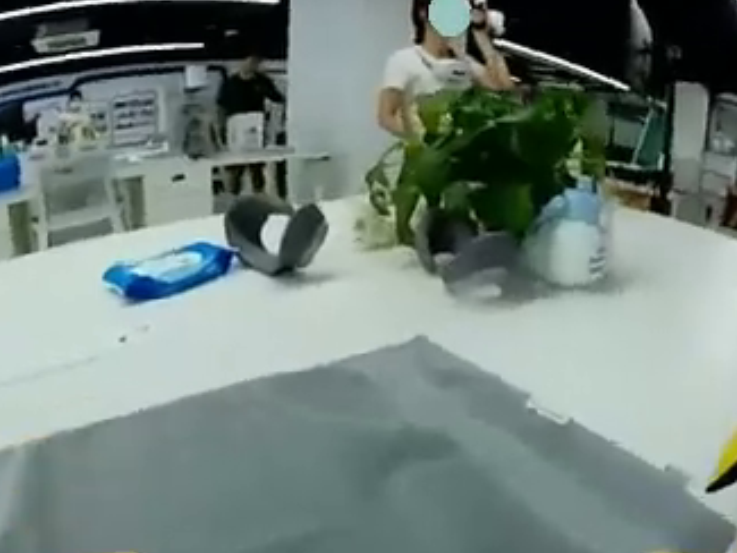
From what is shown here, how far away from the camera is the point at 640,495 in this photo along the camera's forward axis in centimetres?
25.1

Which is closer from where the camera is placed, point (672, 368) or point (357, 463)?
point (357, 463)

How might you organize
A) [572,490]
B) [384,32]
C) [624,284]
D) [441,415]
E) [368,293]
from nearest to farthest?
[572,490] < [441,415] < [368,293] < [624,284] < [384,32]

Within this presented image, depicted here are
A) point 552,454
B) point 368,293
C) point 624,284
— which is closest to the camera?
point 552,454

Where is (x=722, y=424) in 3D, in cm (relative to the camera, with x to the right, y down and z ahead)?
(30.6, 11.9, 31.8)

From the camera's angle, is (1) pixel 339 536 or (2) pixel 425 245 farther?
(2) pixel 425 245

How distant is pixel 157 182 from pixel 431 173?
7.439 ft

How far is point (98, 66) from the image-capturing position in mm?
5047

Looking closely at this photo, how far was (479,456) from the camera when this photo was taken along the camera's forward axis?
0.971 ft

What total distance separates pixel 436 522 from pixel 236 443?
0.146 metres

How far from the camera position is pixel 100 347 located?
0.441m

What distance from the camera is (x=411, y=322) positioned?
51.4cm

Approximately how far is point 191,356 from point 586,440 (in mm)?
352

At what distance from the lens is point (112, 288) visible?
0.613 meters

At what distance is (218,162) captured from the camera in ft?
8.908

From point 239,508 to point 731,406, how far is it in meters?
0.431

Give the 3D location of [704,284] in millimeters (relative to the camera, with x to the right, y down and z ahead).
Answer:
(601, -6, 714)

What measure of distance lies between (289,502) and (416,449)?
0.095 m

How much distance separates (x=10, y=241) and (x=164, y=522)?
100.94 inches

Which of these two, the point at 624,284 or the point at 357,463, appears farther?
the point at 624,284

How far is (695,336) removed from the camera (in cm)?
49.8

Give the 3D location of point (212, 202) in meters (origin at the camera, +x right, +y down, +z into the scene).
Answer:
(-0.919, -0.448, 2.709)

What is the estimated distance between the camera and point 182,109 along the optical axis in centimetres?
321.7
